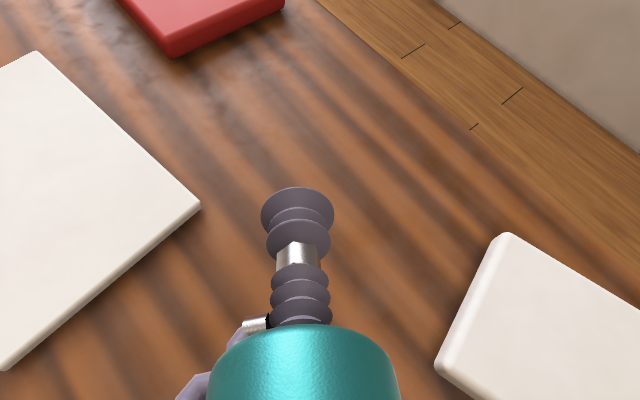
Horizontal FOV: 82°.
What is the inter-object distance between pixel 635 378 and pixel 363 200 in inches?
10.74

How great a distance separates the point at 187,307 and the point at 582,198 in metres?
1.689

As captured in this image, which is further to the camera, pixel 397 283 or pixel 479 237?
pixel 479 237

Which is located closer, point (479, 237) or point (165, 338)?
point (165, 338)

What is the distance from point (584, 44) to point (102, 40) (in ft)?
6.056

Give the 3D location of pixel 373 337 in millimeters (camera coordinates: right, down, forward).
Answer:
(48, 123, 328)

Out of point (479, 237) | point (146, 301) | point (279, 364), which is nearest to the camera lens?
point (279, 364)

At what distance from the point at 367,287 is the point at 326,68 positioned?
279mm

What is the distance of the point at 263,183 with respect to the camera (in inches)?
15.19

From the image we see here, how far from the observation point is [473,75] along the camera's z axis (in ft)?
5.807

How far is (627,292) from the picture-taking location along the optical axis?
371mm

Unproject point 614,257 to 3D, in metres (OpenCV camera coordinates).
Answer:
(0.310, 0.061, 0.387)

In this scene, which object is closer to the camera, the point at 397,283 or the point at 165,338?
the point at 165,338

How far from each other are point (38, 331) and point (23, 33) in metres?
0.367

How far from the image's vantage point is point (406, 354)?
0.324 metres

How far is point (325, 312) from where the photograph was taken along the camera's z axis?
0.090 m

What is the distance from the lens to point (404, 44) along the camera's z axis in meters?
1.820

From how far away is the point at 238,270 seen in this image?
34.3cm

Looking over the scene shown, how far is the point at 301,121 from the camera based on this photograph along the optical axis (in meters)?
0.427

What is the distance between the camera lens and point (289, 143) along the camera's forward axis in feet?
1.350

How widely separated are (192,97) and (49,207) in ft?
0.603

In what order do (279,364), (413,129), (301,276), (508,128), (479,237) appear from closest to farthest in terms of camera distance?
(279,364) < (301,276) < (479,237) < (413,129) < (508,128)

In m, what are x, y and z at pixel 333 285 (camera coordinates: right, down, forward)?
(0.013, 0.080, 0.345)
